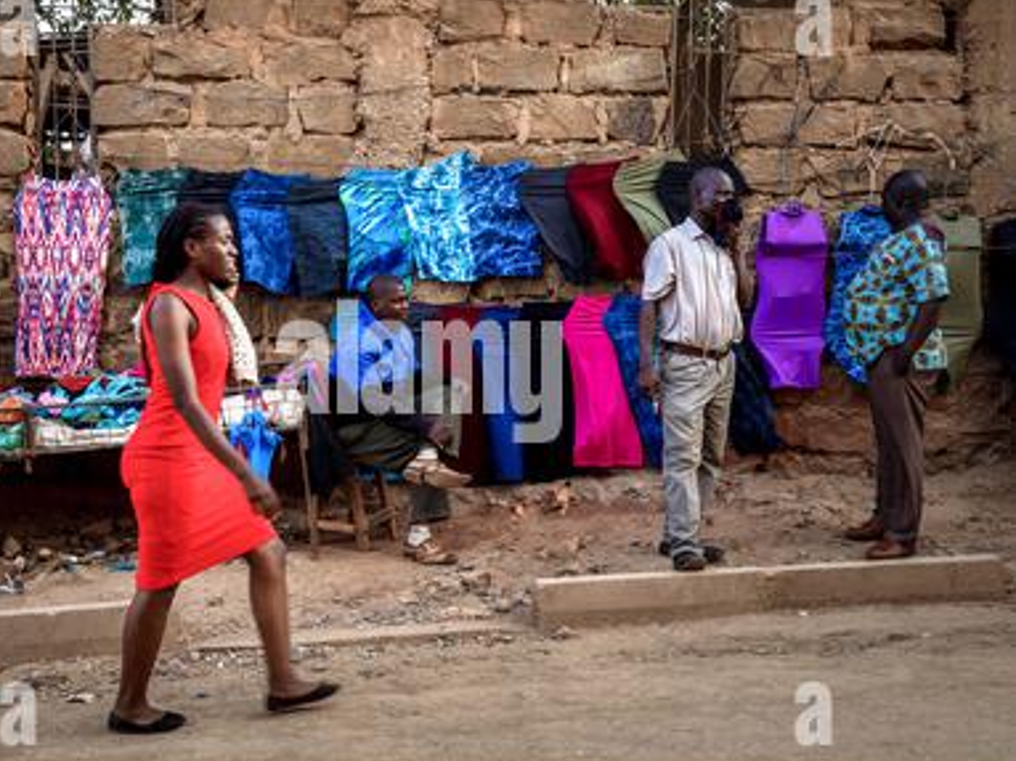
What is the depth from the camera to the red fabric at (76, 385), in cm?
713.3
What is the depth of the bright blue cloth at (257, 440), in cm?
648.0
